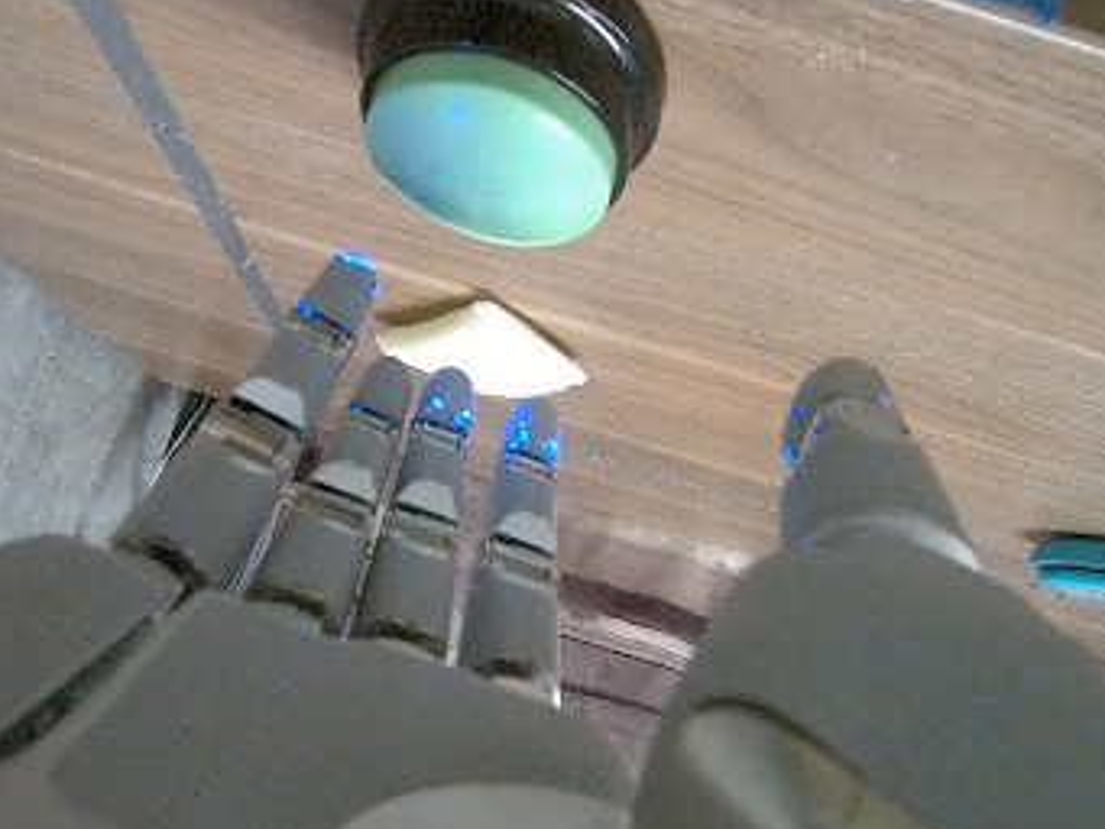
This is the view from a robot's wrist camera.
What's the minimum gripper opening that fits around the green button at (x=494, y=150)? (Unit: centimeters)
The green button at (x=494, y=150): about 6.5 centimeters.
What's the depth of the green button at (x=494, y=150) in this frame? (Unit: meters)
Looks like 0.185 meters.
